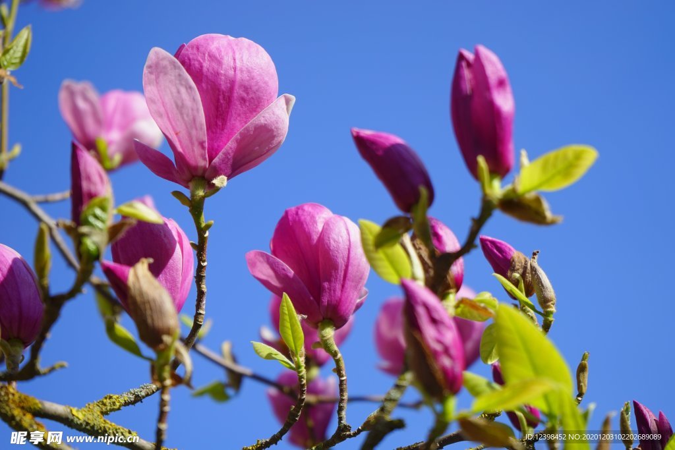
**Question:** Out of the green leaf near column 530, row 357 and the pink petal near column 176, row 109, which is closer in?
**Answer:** The green leaf is closer to the camera.

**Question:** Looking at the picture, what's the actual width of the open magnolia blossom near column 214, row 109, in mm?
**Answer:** Something like 78 millimeters.

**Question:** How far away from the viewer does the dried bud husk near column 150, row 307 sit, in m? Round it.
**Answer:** Roughly 0.43 meters from the viewpoint.

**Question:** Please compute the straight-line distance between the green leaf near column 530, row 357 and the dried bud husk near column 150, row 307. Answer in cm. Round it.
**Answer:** I get 16 centimeters.

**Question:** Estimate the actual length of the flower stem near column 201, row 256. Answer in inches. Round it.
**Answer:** Around 3 inches, longest side.

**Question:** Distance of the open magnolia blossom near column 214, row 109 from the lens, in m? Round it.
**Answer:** Roughly 0.53 meters from the viewpoint.

